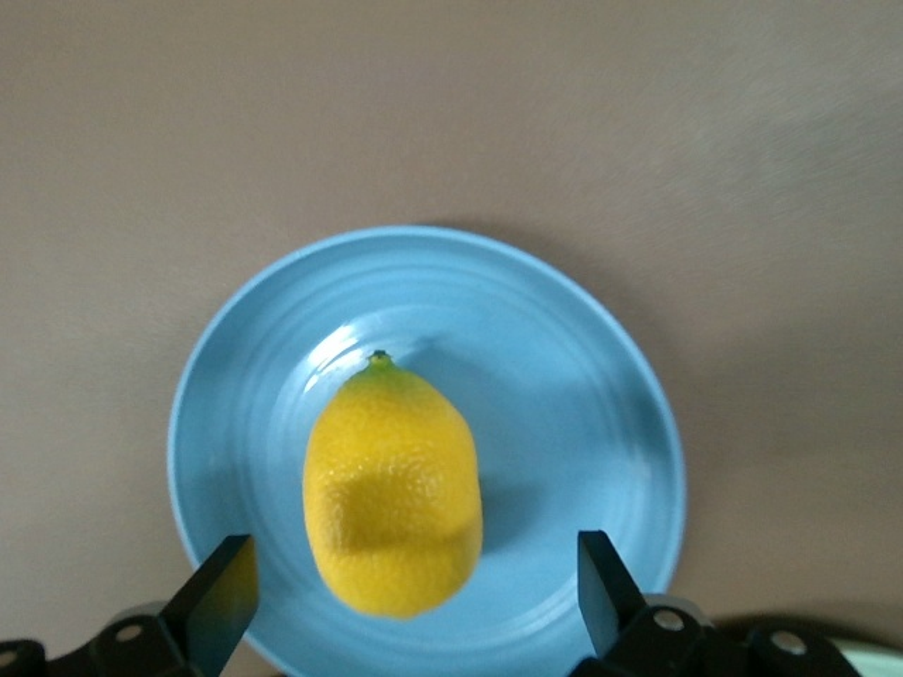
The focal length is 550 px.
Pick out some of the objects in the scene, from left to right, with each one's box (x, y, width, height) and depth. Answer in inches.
1. blue plate: [169, 226, 517, 451], 8.1 in
2. yellow lemon: [303, 351, 180, 267], 6.5 in

